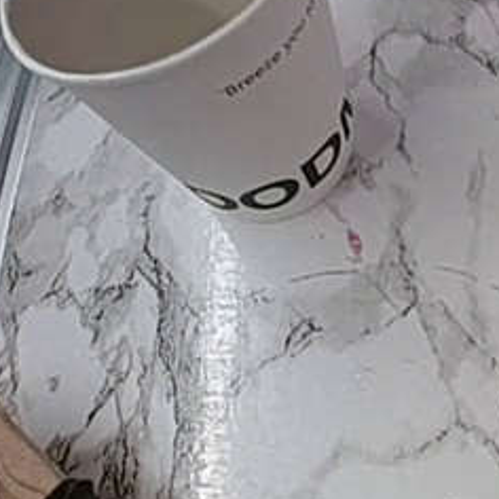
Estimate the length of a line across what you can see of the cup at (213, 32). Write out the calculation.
Real span: about 7.6 cm
Edge pixels: (26, 66), (327, 12)
Span in the image = sqrt((327 - 26)^2 + (66 - 12)^2) = 306 px
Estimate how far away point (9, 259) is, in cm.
27.6
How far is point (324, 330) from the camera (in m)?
0.23
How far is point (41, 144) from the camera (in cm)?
30.0
